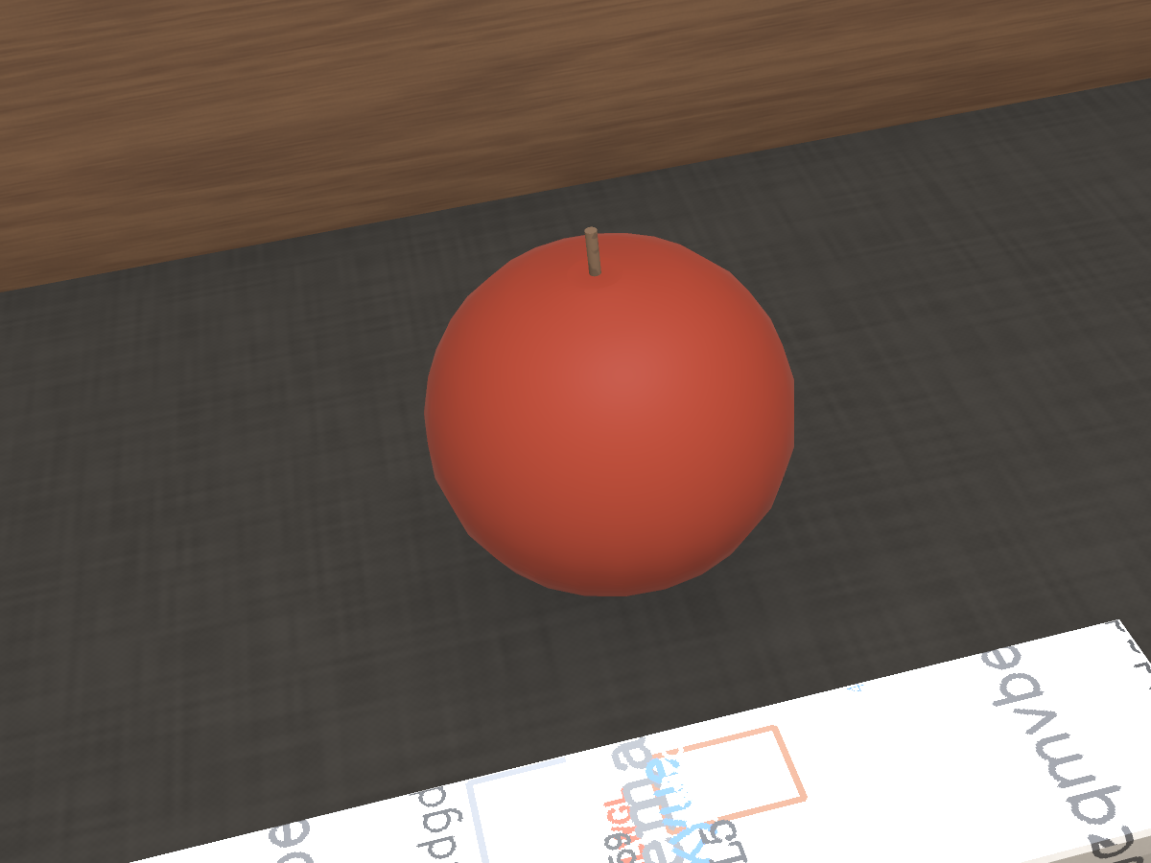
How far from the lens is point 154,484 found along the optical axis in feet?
1.25

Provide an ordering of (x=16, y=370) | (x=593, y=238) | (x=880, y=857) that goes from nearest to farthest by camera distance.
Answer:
(x=880, y=857) < (x=593, y=238) < (x=16, y=370)

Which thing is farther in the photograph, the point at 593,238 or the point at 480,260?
the point at 480,260

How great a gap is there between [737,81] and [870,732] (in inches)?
10.67

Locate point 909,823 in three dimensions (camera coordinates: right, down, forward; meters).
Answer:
(0.054, 0.063, 0.239)

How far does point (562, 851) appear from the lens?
0.792ft

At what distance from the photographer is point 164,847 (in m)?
0.30

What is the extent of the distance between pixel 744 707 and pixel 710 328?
79mm

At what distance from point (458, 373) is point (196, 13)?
182 mm

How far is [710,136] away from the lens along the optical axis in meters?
0.48

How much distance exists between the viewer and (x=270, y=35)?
1.418 feet

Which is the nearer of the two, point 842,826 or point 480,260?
point 842,826

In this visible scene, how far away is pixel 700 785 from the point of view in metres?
0.25

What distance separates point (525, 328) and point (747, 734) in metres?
0.09

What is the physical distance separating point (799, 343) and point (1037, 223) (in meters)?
0.09

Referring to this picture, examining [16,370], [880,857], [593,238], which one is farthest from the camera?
[16,370]

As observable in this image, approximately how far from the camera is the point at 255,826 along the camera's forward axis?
298mm

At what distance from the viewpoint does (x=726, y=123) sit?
480 mm

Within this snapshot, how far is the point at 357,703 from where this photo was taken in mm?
319

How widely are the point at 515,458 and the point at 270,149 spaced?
0.20 meters

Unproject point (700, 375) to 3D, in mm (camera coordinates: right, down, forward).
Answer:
(24, -11, 292)

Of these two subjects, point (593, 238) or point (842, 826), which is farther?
point (593, 238)

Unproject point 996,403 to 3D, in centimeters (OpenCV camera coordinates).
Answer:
(10.6, -0.7, 37.5)
